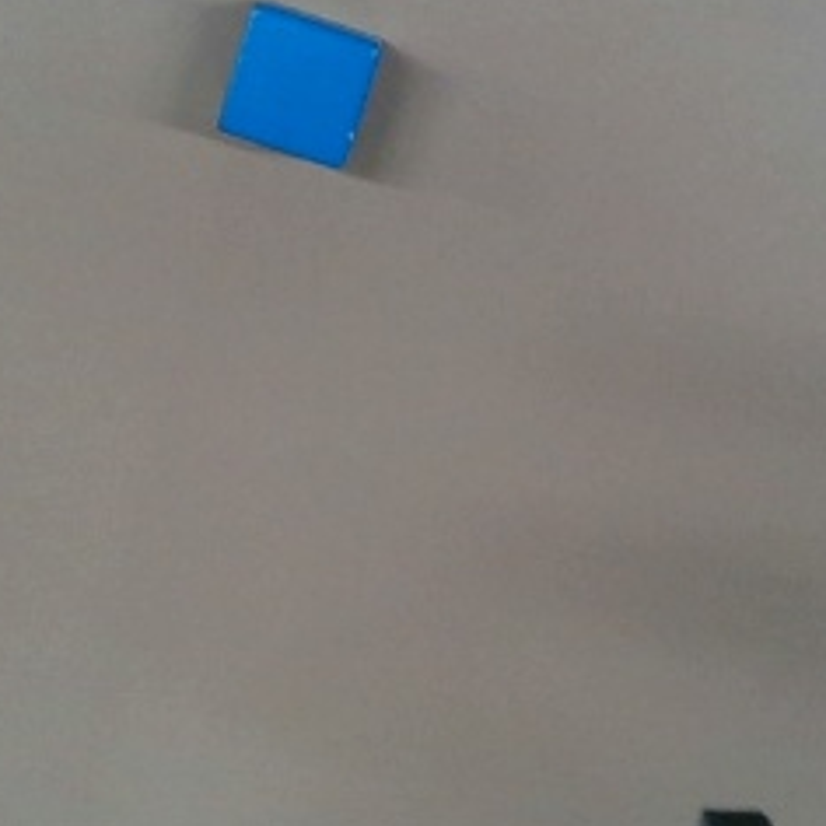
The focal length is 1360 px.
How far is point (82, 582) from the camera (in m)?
0.617
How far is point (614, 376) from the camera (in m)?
0.587
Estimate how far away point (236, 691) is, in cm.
63.3
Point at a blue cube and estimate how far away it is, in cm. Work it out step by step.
Position in the image: (299, 96)
Edge pixels: (234, 64), (365, 105)
Apparent size = sqrt((365 - 234)^2 + (105 - 64)^2) = 137 px
Physical size: about 5.1 cm
Distance = focal length * physical size / apparent size = 1360 * 5.1 / 137 = 50.6 cm
